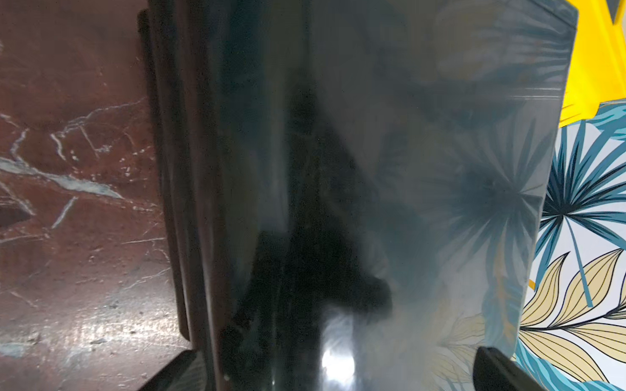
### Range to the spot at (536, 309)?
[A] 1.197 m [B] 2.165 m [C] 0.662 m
C

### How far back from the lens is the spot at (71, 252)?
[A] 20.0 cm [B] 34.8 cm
A

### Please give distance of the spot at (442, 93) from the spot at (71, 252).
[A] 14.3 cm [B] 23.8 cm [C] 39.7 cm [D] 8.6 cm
B

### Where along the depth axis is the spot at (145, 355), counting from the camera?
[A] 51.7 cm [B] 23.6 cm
B

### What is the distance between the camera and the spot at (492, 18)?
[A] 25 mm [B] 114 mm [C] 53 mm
B

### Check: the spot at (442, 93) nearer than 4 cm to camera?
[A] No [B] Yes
A

